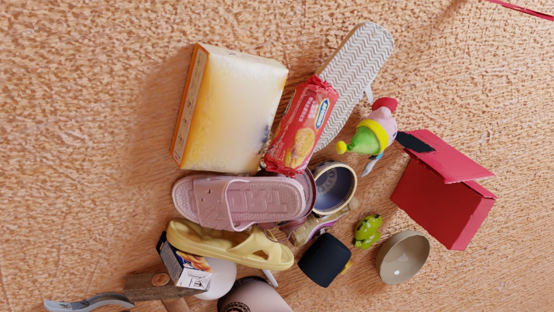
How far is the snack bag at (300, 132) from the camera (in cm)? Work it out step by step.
Endpoints: (318, 76), (273, 172)
Actual size ≈ 18.0 cm
Size in the image = √((318 - 273)² + (172 - 76)²) = 106 px
Focal length ≈ 510 px
Distance = focal length · actual size / size in the image = 510 · 18.0 / 106 = 86.6 cm
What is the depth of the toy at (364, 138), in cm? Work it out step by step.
Endpoints: (393, 98), (341, 154)
Actual size ≈ 14.6 cm
Size in the image = √((393 - 341)² + (154 - 98)²) = 76 px
Distance = focal length · actual size / size in the image = 510 · 14.6 / 76 = 98.0 cm
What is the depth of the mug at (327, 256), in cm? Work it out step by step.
Endpoints: (340, 241), (308, 278)
Actual size ≈ 10.7 cm
Size in the image = √((340 - 308)² + (278 - 241)²) = 49 px
Distance = focal length · actual size / size in the image = 510 · 10.7 / 49 = 111.4 cm
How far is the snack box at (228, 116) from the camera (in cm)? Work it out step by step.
Endpoints: (243, 52), (214, 171)
Actual size ≈ 20.2 cm
Size in the image = √((243 - 214)² + (171 - 52)²) = 122 px
Distance = focal length · actual size / size in the image = 510 · 20.2 / 122 = 84.4 cm
